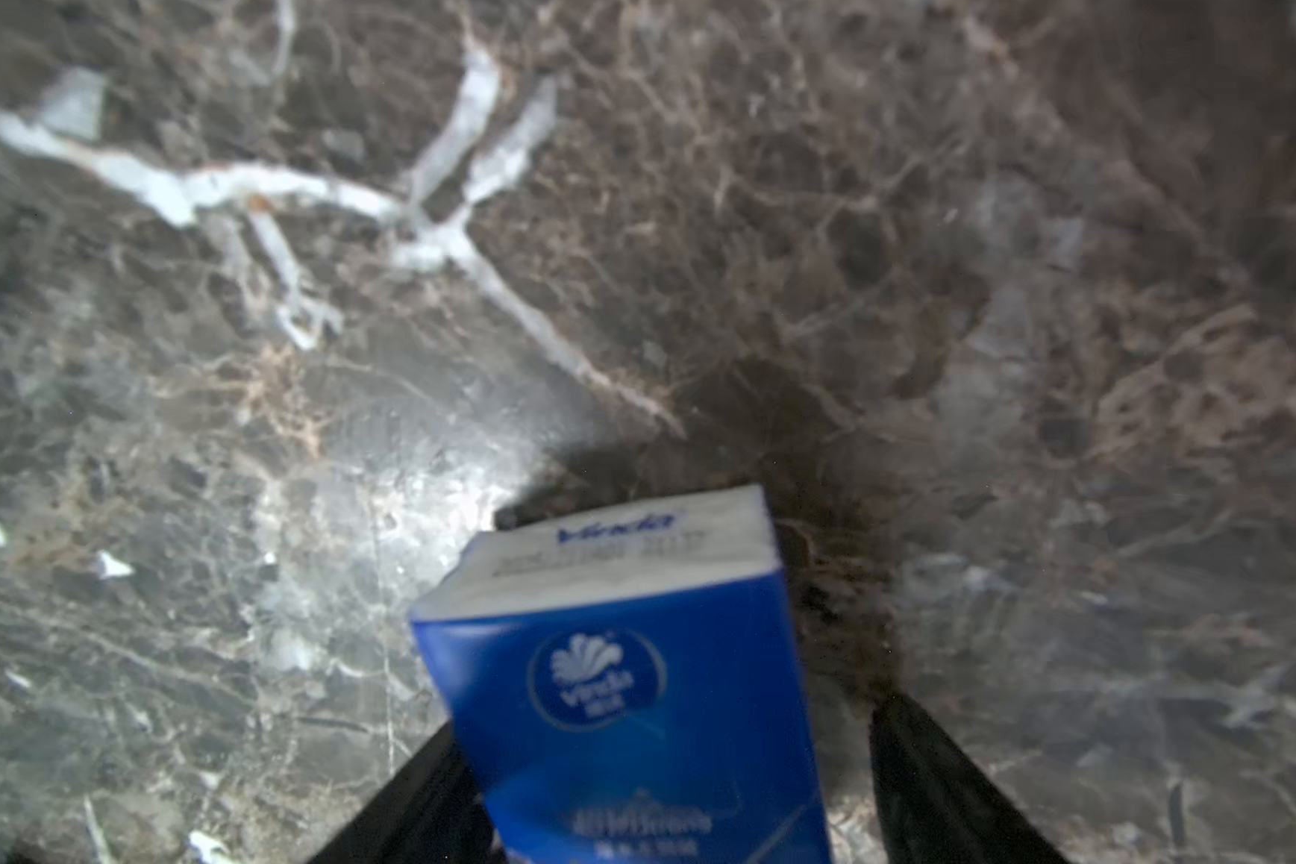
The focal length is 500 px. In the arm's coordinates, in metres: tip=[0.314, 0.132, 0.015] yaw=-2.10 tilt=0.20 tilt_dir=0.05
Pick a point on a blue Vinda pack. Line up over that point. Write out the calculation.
Blue Vinda pack: pixel (630, 690)
Where the gripper would land: (684, 715)
Gap right in the picture ~ -0.005 m
Gap up in the picture ~ 0.026 m
Picture right, in the arm's axes = (cos(yaw), sin(yaw)) = (cos(-2.10), sin(-2.10)) = (-0.505, -0.863)
Picture up, in the arm's axes = (-sin(yaw), cos(yaw)) = (0.863, -0.505)
Move = gap right * picture right + gap up * picture up = -0.005 * (-0.505, -0.863) + 0.026 * (0.863, -0.505) = (0.025, -0.009) m
Goal = tip + move = (0.314, 0.132) + (0.025, -0.009) = (0.339, 0.123) m
Distance to move = sqrt(0.025**2 + (-0.009)**2) = 0.027 m
Lined up before moving (within 0.02 m)? 0.027 >= 0.02, so no
